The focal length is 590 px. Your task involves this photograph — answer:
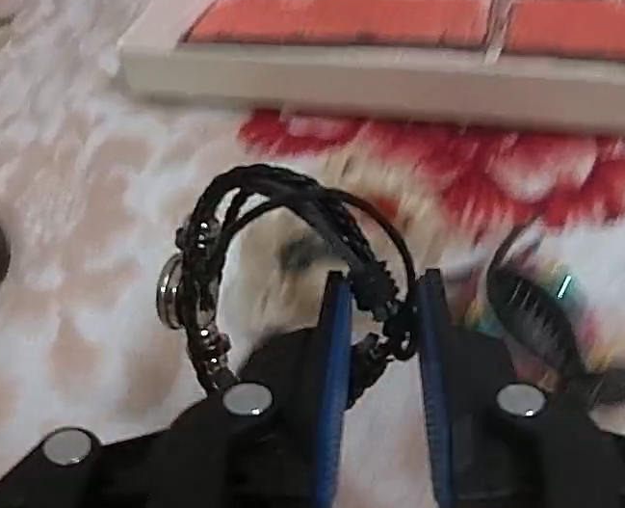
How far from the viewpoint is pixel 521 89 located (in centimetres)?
24.5

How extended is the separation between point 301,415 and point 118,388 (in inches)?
6.36

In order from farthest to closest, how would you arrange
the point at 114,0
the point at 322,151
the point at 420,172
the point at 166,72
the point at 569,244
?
the point at 114,0, the point at 166,72, the point at 322,151, the point at 420,172, the point at 569,244

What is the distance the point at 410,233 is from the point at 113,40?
28.7 cm

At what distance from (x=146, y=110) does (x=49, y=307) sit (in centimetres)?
13.7

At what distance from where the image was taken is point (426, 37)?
322 mm

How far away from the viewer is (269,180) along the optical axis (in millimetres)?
134

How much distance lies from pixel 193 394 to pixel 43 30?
1.221 ft

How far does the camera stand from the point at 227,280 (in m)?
0.246

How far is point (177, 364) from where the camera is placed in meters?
0.227

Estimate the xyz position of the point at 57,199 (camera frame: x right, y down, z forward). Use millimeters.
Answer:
(-140, -24, 303)

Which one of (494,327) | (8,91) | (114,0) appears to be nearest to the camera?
(494,327)

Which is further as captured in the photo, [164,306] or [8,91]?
[8,91]

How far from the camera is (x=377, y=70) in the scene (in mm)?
264

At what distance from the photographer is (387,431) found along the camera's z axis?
0.193m

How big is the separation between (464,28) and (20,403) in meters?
0.306

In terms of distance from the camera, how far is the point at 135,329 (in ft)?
0.796

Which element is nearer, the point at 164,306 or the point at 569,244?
the point at 164,306

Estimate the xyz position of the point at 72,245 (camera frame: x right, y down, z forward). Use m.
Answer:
(-0.120, 0.000, 0.280)

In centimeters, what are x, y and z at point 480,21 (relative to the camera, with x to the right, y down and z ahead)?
(9.9, -13.6, 32.3)

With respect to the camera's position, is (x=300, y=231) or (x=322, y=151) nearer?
(x=300, y=231)

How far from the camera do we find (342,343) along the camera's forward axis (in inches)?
4.00

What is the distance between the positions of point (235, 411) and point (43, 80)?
1.243ft
